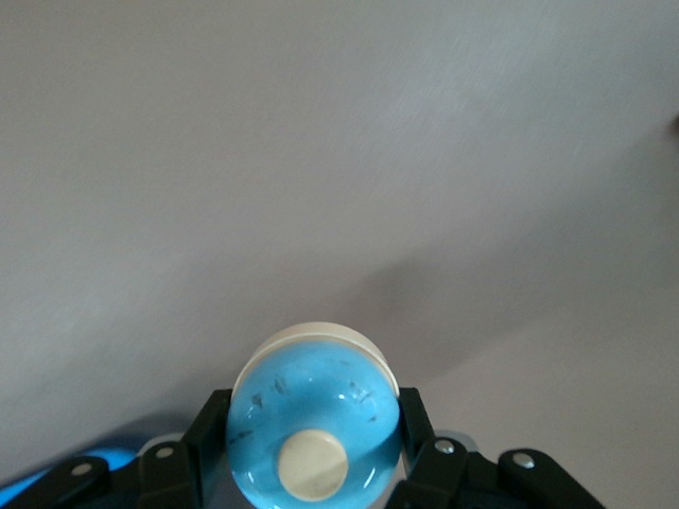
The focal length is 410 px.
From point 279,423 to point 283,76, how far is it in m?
0.168

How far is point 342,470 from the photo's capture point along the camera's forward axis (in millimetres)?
115

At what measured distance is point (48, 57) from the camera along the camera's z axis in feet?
0.691

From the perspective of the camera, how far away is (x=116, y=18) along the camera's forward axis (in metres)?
0.208

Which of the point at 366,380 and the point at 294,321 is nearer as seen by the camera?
the point at 366,380

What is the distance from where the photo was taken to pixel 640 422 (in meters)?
0.228

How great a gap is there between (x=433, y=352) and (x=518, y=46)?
0.544 ft

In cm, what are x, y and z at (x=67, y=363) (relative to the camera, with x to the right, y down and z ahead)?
(-15.4, 6.0, 22.8)

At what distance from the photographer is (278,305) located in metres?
0.224

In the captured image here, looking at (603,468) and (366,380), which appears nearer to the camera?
(366,380)

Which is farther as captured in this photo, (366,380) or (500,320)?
(500,320)

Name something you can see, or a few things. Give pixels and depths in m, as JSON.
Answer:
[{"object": "blue bell", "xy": [315, 417], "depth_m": 0.119}]

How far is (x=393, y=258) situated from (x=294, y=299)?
0.058 m

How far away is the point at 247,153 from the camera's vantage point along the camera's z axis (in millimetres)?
215

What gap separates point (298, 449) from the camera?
0.378ft

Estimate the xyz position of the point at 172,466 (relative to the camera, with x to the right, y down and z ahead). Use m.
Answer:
(-0.044, 0.054, 0.105)

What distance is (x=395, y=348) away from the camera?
0.739 ft

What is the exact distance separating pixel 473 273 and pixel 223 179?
0.467ft
